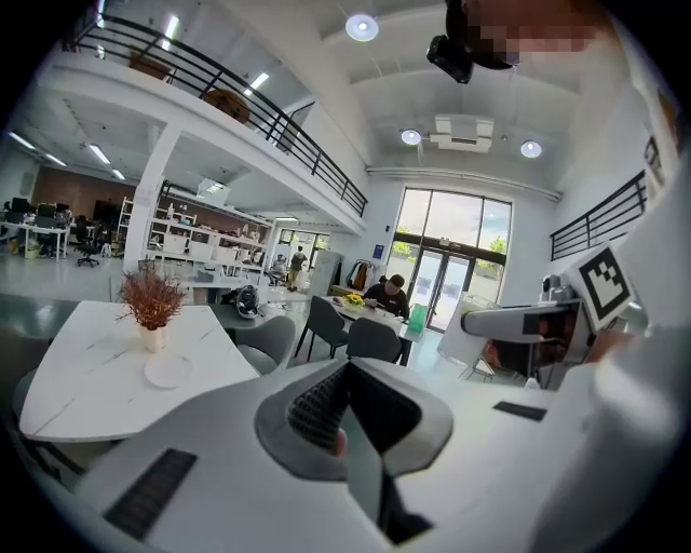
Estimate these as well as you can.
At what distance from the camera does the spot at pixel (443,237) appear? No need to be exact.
Roughly 175 inches.
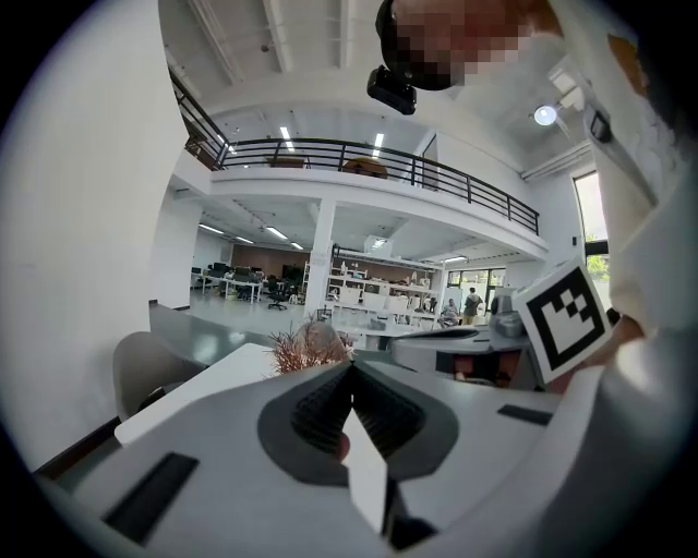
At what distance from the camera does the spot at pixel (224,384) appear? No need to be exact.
Roughly 16 inches.
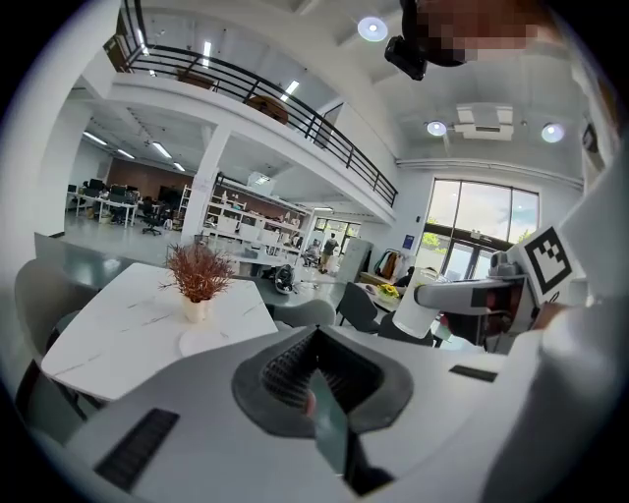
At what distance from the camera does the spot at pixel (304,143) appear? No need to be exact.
Roughly 93 inches.
